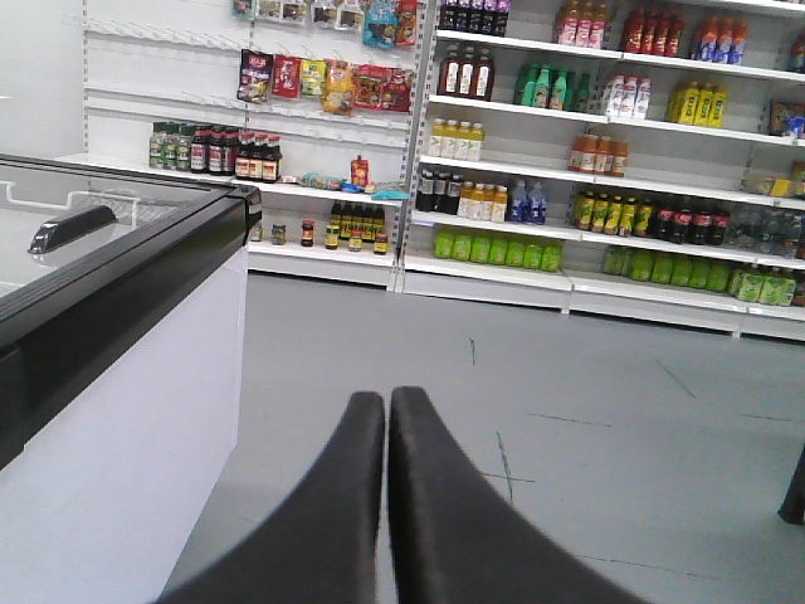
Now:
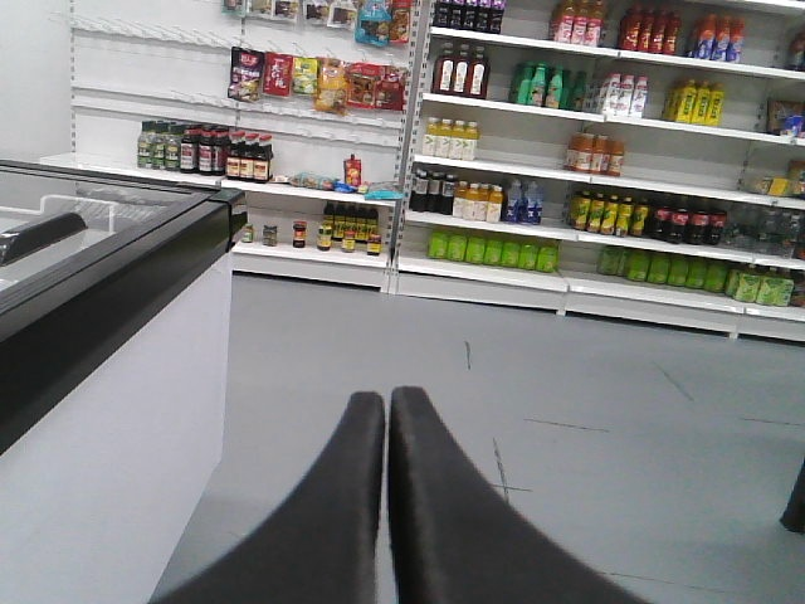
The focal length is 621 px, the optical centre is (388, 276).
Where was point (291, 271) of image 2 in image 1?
[300, 269]
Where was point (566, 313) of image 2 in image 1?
[570, 312]
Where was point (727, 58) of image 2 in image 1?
[729, 60]
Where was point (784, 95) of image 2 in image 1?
[786, 96]
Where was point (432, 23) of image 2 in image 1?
[437, 25]
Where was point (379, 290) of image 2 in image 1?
[385, 288]
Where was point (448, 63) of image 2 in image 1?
[453, 65]
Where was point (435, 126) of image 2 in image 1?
[441, 127]
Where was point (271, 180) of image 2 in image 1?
[279, 180]
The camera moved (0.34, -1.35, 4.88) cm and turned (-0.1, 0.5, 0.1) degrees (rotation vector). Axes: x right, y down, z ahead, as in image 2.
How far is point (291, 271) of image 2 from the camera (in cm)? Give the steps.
Same point in image 1: (300, 269)
Lens distortion: small
Corrected for the turn = (300, 269) rotated by (0.1, -0.5, -0.1) degrees = (294, 268)
Disparity in x = 294 - 291 = 3 px, too small to triangulate
Depth ~ 322.9 cm
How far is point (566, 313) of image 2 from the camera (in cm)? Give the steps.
Same point in image 1: (570, 312)
Lens distortion: small
Corrected for the turn = (570, 312) rotated by (0.1, -0.5, -0.1) degrees = (564, 311)
Disparity in x = 564 - 566 = -2 px, too small to triangulate
Depth ~ 310.8 cm
